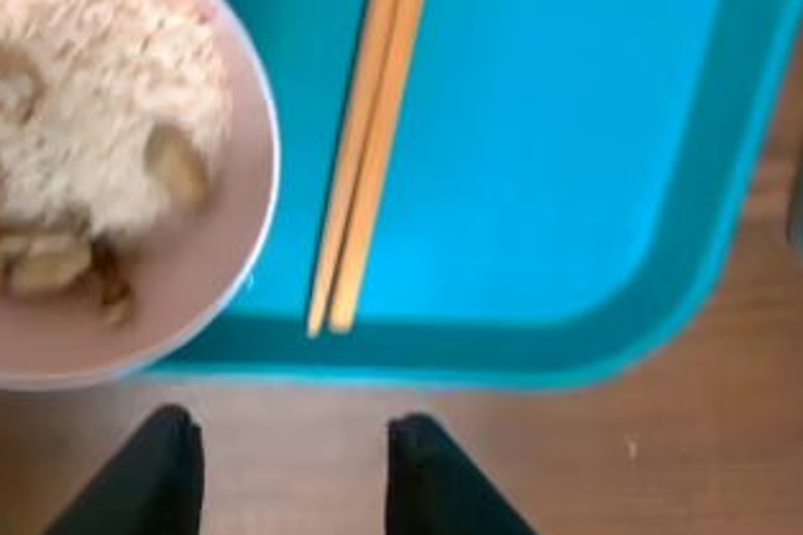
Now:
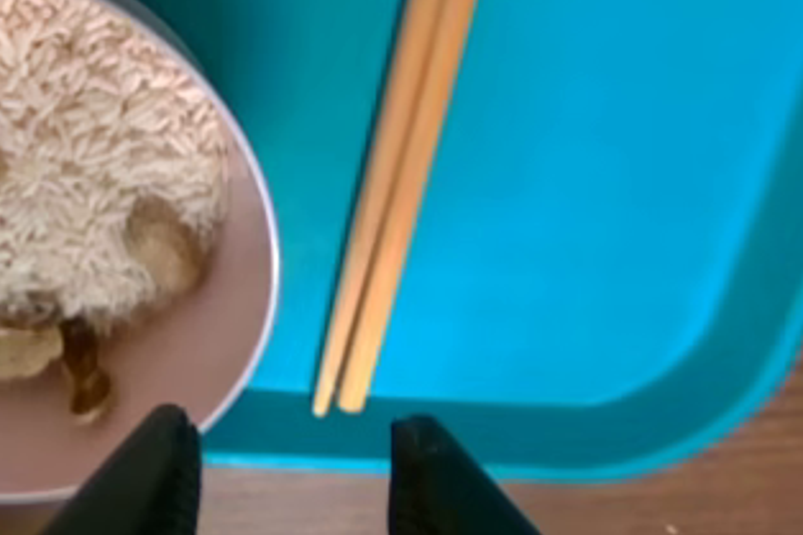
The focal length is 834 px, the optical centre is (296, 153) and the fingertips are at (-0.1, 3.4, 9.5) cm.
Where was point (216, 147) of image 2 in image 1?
[221, 78]
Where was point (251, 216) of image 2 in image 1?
[253, 136]
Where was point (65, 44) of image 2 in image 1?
out of view
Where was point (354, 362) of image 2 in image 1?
[343, 278]
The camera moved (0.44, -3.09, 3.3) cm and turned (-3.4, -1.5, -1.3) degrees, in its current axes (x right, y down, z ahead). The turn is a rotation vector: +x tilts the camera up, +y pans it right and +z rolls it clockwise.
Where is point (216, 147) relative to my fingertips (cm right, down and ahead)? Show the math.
Same point in image 1: (221, 78)
Lens distortion: small
Corrected for the turn = (221, 78) rotated by (3.4, 1.5, 1.3) degrees = (245, 27)
Shift in y = 27 - 147 = -120 px
Pixels from centre = 27 - 153 = -126 px
Depth = (focal length * move down - pixels from centre * move ahead) / shift = (834 * (-3.09) - (-126) * 3.3) / (-120) = (-2577.06 - (-415.8)) / (-120) = -2161.26 / (-120) = 18.0 cm
Right of the camera = (x - centre x) * depth / focal length = (216 - 296) * 18.0 / 834 = -1.7 cm
Down from the camera = (y - centre y) * depth / focal length = (147 - 153) * 18.0 / 834 = -0.1 cm
From the fingertips = (right, down, depth) - fingertips = (-1.7, -0.1, 18.0) - (-0.1, 3.4, 9.5) = (-1.6, -3.5, 8.5) cm
Between the fingers? no
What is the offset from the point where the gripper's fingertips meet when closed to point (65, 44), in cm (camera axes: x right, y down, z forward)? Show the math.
Same point in image 1: out of view, so can't triangulate
Estimated depth ≈ 16.7 cm
Right of the camera = (x - centre x) * depth / focal length = (65 - 296) * 16.7 / 834 = -4.6 cm
Down from the camera = (y - centre y) * depth / focal length = (44 - 153) * 16.7 / 834 = -2.2 cm
From the fingertips = (right, down, depth) - fingertips = (-4.6, -2.2, 16.7) - (-0.1, 3.4, 9.5) = (-4.5, -5.6, 7.2) cm
Between the fingers? no
